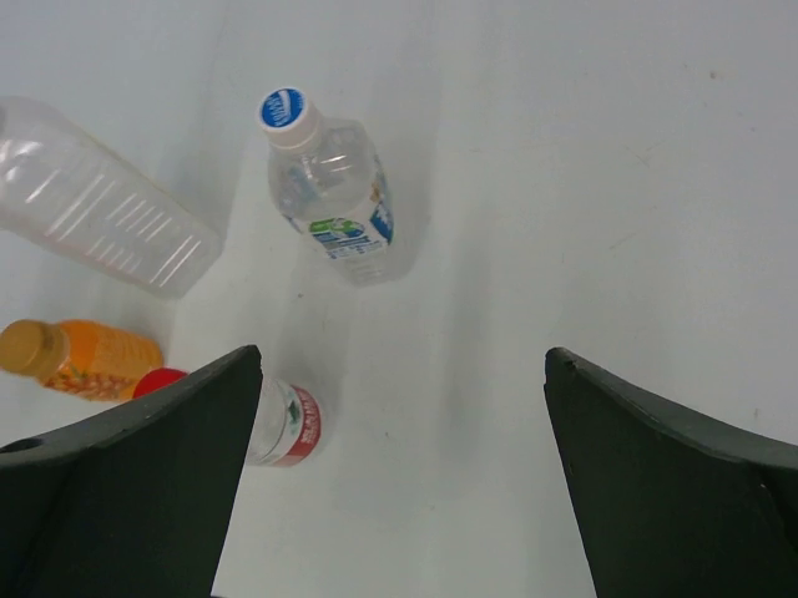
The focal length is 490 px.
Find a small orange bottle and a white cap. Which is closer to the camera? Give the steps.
Small orange bottle: pixel (90, 360), depth ≈ 36.8 cm
White cap: pixel (289, 118), depth ≈ 24.9 cm
Depths: 24.9 < 36.8
Closer to the camera: white cap
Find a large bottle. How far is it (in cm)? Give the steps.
Position in the image: (328, 186)
Opposite edges: (274, 200), (382, 170)
Apparent span = √((382 − 274)² + (200 − 170)²) = 112 px
Actual span ≈ 7.0 cm
Depth = focal length × actual span ÷ apparent span = 490 × 7.0 ÷ 112 = 30.6 cm
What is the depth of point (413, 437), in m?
0.39
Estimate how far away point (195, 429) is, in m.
0.10
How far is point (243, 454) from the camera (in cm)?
13.6
